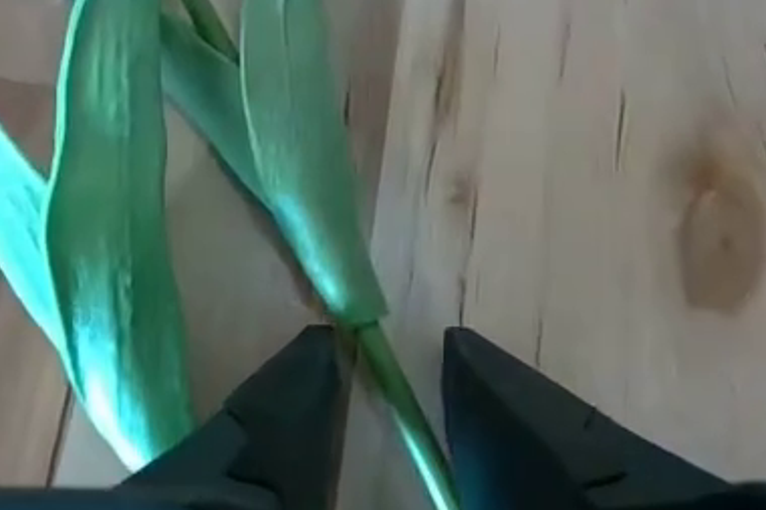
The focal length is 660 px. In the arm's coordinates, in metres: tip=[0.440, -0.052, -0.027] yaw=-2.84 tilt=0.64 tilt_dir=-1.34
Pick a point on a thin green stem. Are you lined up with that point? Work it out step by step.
Thin green stem: at (406, 408)
Spot straight below the gripper: (395, 361)
Error right in the picture ≈ 0.000 m
Error up in the picture ≈ -0.008 m
Picture right, in the arm's axes = (cos(yaw), sin(yaw)) = (cos(-2.84), sin(-2.84)) = (-0.955, -0.297)
Picture up, in the arm's axes = (-sin(yaw), cos(yaw)) = (0.297, -0.955)
Move = error right × picture right + error up × picture up = 0.000 × (-0.955, -0.297) + (-0.008) × (0.297, -0.955) = (-0.002, 0.008) m
Goal = tip + move = (0.440, -0.052) + (-0.002, 0.008) = (0.438, -0.044) m
Distance to move = √((-0.002)² + 0.008²) = 0.008 m
Lined up (within 0.02 m)? 0.008 < 0.02, so yes
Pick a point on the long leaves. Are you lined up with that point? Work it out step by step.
Long leaves: at (111, 222)
Spot straight below the gripper: (395, 361)
Error right in the picture ≈ -0.041 m
Error up in the picture ≈ 0.016 m
Picture right, in the arm's axes = (cos(yaw), sin(yaw)) = (cos(-2.84), sin(-2.84)) = (-0.955, -0.297)
Picture up, in the arm's axes = (-sin(yaw), cos(yaw)) = (0.297, -0.955)
Move = error right × picture right + error up × picture up = -0.041 × (-0.955, -0.297) + 0.016 × (0.297, -0.955) = (0.044, -0.003) m
Goal = tip + move = (0.440, -0.052) + (0.044, -0.003) = (0.484, -0.055) m
Distance to move = √(0.044² + (-0.003)²) = 0.044 m
Lined up (within 0.02 m)? 0.044 ≥ 0.02, so no
